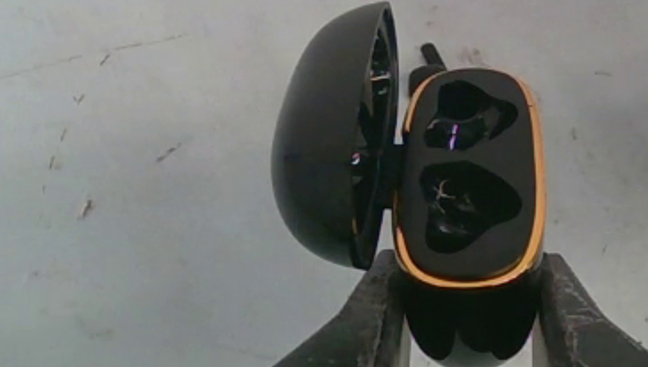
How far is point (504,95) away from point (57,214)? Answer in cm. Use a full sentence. The estimated distance from point (57,214) to point (504,95) is 17.9 cm.
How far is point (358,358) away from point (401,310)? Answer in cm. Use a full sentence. The estimated distance from point (401,310) to point (358,358) is 2.3 cm.
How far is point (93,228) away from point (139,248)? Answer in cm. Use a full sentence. The estimated distance from point (139,248) to point (93,228) is 1.6 cm.
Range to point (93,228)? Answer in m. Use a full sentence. From where the picture was taken, point (93,228) is about 0.261 m away.
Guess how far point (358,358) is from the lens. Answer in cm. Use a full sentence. Looking through the camera, point (358,358) is about 9.5 cm away.
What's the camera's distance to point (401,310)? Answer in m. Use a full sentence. From the viewpoint of this photo, point (401,310) is 0.116 m away.
